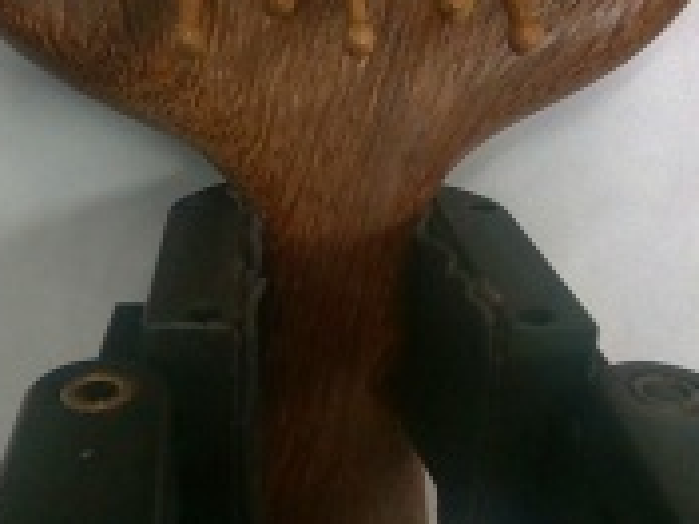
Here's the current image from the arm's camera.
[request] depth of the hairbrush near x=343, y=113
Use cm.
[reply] Along the camera's viewing axis, the hairbrush near x=343, y=113 is 8.1 cm out.
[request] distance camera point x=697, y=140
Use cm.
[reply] In this image, the depth of point x=697, y=140 is roughly 11.2 cm.
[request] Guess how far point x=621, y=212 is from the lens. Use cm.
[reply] From the lens, point x=621, y=212 is about 11.2 cm away.
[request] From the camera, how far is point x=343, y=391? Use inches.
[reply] The estimated depth of point x=343, y=391 from the camera is 3.4 in.
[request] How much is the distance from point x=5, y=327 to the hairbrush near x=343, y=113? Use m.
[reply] The Euclidean distance from point x=5, y=327 to the hairbrush near x=343, y=113 measures 0.053 m.
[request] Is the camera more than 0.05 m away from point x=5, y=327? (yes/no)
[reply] yes
